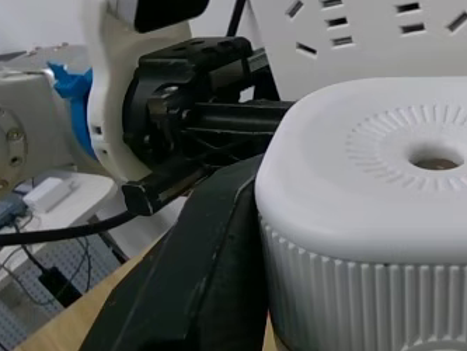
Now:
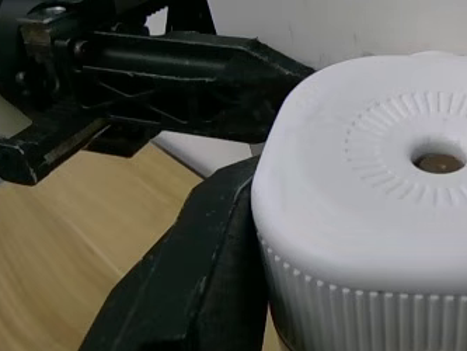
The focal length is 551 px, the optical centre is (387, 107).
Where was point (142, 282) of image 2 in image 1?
on the gripper
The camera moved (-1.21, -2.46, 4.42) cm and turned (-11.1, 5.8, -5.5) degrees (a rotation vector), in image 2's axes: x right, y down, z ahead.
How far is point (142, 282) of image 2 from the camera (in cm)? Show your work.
In image 1: it moves with the camera, so can't triangulate
Estimated depth ≈ 6.3 cm
